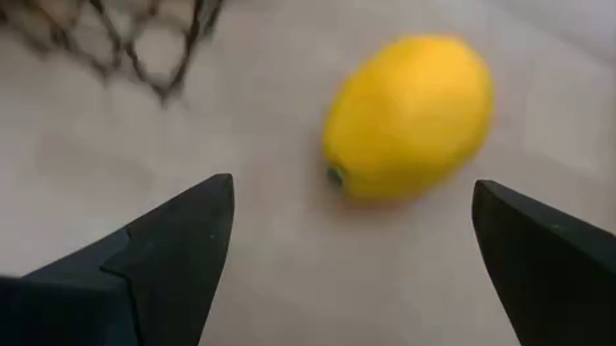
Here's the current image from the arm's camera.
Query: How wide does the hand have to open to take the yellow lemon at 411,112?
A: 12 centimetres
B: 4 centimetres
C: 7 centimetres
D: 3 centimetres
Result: B
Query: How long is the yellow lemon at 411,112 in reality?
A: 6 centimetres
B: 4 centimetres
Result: A
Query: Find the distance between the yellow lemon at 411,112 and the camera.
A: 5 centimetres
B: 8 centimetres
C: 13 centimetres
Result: C
